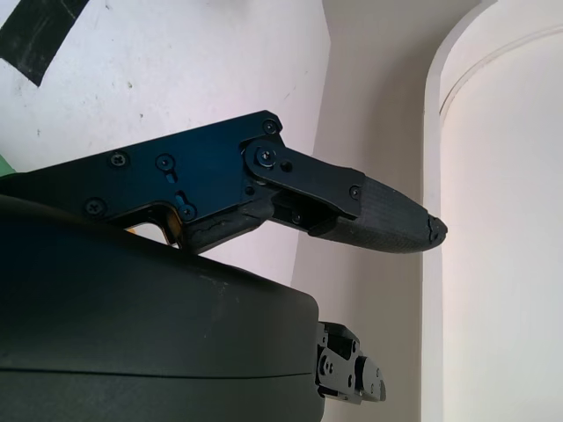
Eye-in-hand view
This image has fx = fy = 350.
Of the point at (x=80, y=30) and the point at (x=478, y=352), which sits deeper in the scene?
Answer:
The point at (x=478, y=352)
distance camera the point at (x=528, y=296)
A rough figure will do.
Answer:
About 79 cm
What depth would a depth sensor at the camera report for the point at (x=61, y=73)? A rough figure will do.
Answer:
About 23 cm
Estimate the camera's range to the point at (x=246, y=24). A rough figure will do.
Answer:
About 49 cm
